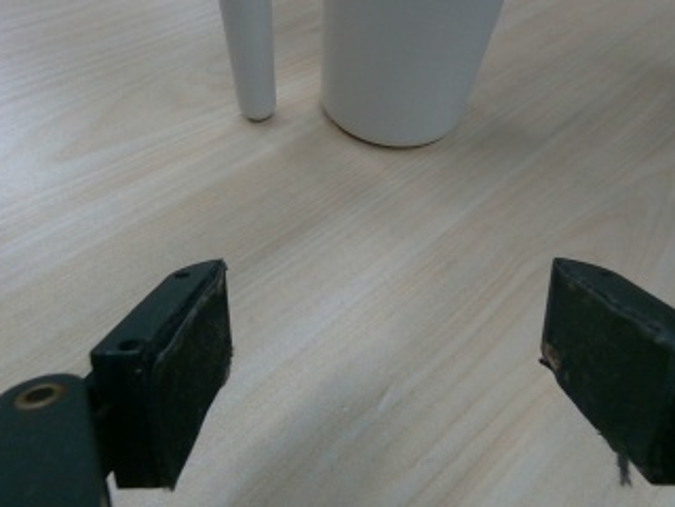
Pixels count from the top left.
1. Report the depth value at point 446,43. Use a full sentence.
The depth of point 446,43 is 16.9 cm.
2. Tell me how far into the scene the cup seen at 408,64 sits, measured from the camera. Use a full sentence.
The estimated depth of the cup seen at 408,64 from the camera is 17.5 cm.
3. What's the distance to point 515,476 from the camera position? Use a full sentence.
The estimated depth of point 515,476 from the camera is 13.0 cm.
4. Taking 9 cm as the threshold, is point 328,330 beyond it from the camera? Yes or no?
yes
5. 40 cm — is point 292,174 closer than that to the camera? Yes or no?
yes
